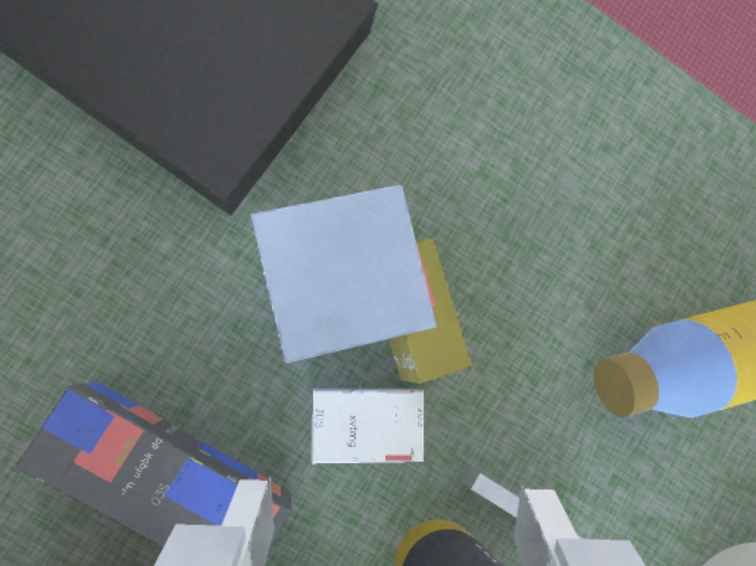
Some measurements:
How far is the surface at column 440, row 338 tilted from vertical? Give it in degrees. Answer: 90 degrees
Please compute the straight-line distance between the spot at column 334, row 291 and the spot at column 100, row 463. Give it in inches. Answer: 5 in
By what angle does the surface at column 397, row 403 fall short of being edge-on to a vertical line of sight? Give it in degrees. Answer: 90 degrees
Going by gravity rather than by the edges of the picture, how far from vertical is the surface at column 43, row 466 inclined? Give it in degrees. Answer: 90 degrees
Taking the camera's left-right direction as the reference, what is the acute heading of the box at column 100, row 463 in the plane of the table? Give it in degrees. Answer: 31 degrees
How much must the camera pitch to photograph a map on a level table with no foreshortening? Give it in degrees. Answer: 14 degrees
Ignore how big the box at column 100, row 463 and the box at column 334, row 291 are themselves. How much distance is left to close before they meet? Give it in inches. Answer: 2 in
